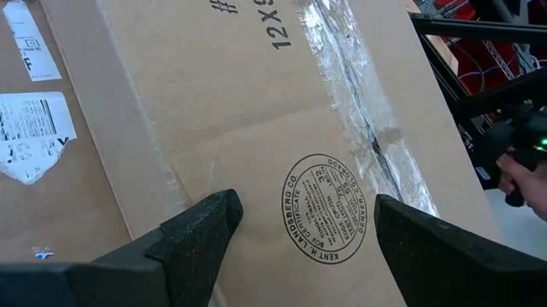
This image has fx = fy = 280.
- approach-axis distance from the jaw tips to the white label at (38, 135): 6 centimeters
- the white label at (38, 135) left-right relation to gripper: left
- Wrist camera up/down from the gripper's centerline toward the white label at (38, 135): up
